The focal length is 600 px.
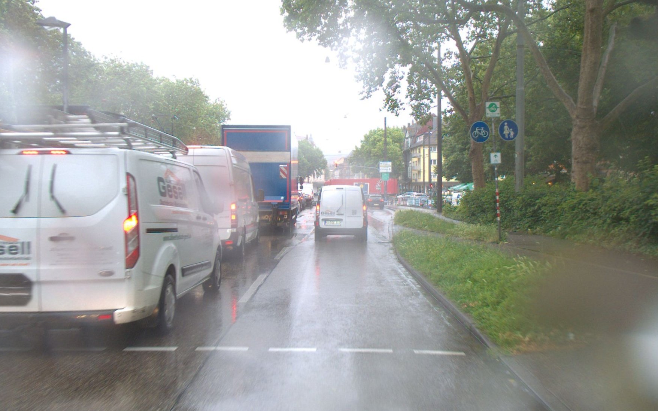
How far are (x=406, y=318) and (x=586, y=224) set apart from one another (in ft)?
36.1

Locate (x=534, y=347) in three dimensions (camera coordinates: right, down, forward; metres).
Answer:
(2.03, 1.34, 5.94)

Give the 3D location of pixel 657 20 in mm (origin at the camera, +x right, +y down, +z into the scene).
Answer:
(2449, -1315, 4426)

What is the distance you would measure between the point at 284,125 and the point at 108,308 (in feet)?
55.1

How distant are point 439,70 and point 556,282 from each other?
29923 millimetres

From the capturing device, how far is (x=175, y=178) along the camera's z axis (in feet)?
23.9

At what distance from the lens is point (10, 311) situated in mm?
5765

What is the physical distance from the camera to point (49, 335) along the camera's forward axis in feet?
18.9

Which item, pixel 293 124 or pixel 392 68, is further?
pixel 392 68

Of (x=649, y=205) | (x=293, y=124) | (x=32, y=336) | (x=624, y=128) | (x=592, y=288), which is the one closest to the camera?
(x=32, y=336)

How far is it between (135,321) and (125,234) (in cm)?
84

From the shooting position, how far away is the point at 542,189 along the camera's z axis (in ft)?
71.6

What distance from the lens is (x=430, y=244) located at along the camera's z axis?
13633mm

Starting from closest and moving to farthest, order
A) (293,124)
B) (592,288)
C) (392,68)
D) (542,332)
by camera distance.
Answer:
(542,332) → (592,288) → (293,124) → (392,68)

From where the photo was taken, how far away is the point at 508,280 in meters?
8.09

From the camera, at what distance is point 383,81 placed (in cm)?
3479

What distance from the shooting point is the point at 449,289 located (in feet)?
29.8

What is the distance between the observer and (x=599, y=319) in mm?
6183

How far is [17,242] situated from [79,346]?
1118mm

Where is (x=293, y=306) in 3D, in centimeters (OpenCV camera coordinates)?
(-127, 348, 2209)

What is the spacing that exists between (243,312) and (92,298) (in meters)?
8.04

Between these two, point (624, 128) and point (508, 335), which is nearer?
point (508, 335)

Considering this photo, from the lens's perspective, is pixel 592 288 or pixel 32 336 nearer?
pixel 32 336
